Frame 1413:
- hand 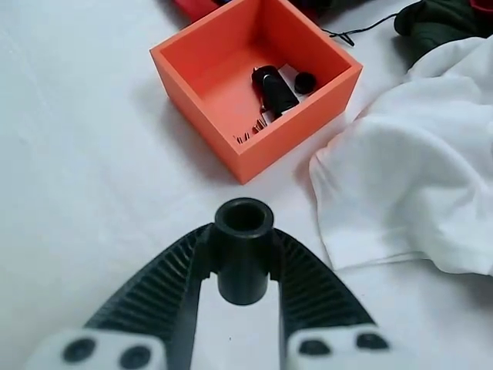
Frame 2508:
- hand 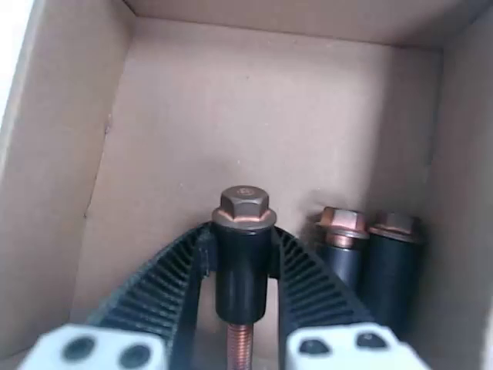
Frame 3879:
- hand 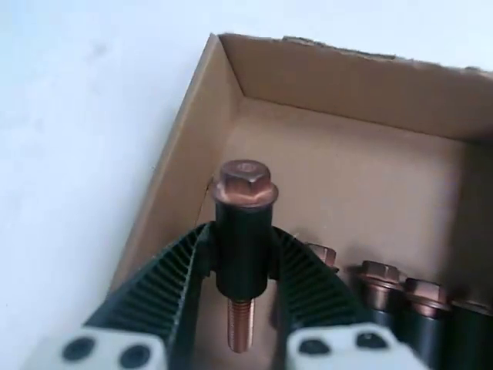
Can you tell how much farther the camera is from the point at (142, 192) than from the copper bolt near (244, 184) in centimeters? 8.6
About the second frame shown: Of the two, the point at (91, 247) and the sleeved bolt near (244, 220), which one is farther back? point at (91, 247)
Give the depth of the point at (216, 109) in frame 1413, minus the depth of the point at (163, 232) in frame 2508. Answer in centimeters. 10.1
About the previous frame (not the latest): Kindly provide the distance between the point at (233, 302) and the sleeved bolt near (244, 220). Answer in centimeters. 3.2
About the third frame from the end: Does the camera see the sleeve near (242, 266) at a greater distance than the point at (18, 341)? Nope.
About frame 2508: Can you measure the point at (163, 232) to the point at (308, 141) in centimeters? 7.9
